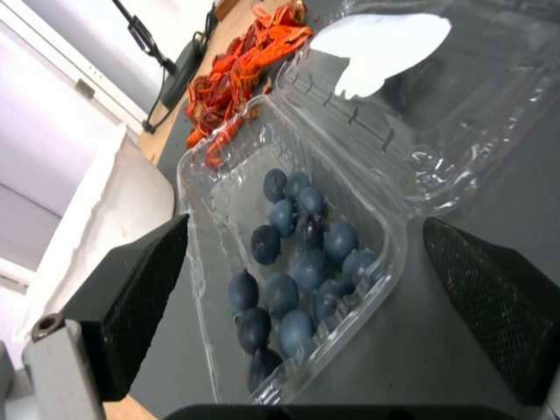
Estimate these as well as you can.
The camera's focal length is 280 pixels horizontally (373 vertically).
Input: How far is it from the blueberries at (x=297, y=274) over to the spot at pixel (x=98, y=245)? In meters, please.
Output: 0.248m
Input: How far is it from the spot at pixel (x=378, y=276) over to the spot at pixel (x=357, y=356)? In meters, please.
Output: 0.032m
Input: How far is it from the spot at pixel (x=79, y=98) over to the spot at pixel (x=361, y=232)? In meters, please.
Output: 0.950m
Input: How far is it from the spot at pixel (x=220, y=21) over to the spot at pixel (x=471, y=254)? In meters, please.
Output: 0.731m
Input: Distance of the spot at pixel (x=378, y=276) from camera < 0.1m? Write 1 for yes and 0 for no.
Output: 0
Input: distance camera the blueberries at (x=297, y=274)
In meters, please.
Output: 0.150m
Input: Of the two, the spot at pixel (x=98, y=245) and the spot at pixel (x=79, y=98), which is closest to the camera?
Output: The spot at pixel (x=98, y=245)
